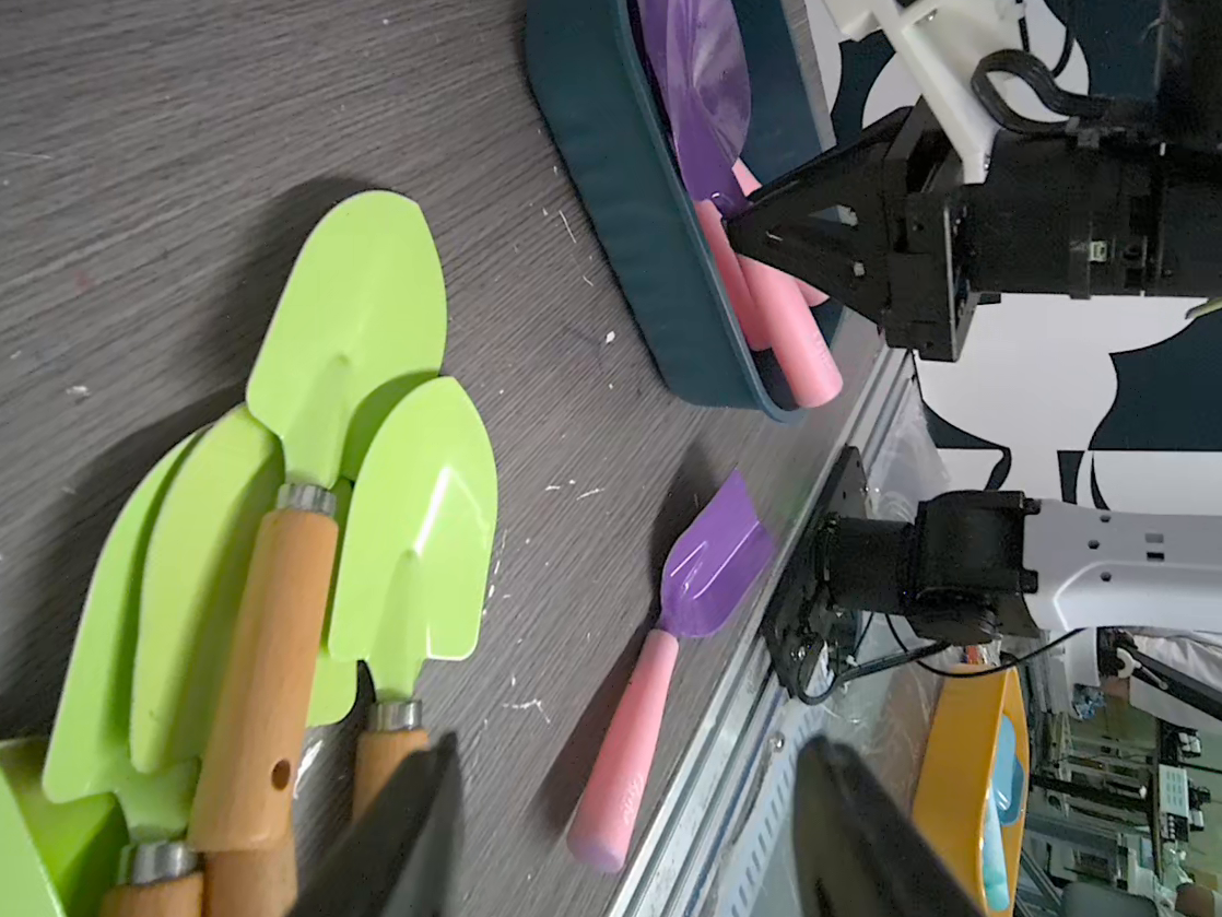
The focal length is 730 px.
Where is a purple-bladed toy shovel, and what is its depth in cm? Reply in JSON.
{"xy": [717, 562], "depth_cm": 41.2}
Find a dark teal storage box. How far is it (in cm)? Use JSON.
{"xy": [586, 75], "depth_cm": 29.8}
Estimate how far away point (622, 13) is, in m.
0.276
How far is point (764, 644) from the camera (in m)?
0.484
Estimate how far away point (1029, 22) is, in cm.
60.4
